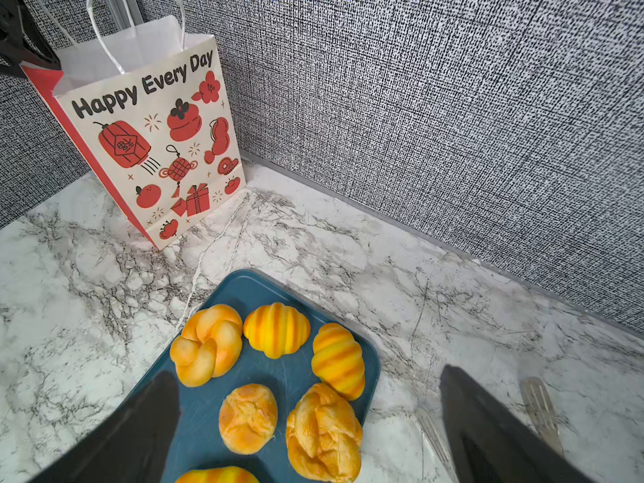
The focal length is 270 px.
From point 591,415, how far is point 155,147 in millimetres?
685

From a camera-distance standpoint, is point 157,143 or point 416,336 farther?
point 416,336

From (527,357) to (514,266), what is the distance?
6.10 inches

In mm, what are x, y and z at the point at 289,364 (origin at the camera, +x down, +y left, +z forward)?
(159, 47, 380)

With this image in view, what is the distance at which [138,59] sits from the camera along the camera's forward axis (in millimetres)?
340

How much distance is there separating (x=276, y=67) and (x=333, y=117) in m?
0.136

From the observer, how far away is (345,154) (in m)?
0.537

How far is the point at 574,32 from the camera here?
11.75 inches

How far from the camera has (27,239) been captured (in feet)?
1.509

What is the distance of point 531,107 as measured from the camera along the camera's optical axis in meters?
0.358

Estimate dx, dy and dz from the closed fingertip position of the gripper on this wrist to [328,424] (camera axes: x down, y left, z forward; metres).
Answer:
(0.141, -0.011, 0.210)

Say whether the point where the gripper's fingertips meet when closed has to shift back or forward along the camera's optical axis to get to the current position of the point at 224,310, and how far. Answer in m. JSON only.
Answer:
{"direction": "forward", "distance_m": 0.283}

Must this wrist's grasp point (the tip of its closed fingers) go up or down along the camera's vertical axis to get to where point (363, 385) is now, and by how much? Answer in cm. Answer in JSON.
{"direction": "down", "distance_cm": 12.6}

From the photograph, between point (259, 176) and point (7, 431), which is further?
point (259, 176)

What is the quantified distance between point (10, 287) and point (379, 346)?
591mm

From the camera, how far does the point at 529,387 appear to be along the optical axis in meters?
0.380

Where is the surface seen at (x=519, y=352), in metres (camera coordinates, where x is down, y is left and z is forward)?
(0.155, -0.294, 0.424)

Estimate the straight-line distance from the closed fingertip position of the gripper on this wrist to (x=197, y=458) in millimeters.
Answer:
322

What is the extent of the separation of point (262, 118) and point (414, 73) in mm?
327

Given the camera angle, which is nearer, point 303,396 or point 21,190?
point 303,396

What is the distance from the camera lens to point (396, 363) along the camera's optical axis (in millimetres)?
400

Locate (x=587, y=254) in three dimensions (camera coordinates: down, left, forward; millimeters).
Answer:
(18, -411, 442)

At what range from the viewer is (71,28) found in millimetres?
494

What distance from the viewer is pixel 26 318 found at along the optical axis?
386 millimetres

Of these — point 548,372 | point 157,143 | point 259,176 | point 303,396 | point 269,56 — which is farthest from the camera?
point 259,176

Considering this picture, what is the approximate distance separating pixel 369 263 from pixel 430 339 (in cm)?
14.7

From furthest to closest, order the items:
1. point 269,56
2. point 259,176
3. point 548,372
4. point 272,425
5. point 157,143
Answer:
point 259,176 > point 269,56 > point 548,372 > point 157,143 > point 272,425
